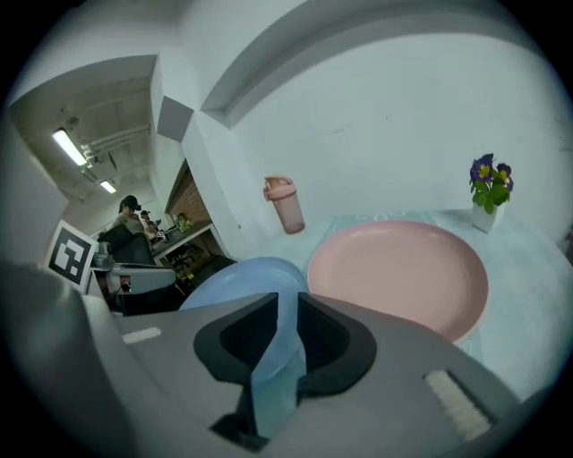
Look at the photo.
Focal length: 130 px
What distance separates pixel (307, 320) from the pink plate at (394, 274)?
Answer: 6.8 in
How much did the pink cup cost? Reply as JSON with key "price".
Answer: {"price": "can't tell from the photo"}
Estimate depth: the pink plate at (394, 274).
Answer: 6.7 in
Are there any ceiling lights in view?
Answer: Yes, on the left
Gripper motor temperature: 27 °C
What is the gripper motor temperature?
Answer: The gripper motor temperature is 27 °C.
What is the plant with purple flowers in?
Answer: A small white pot
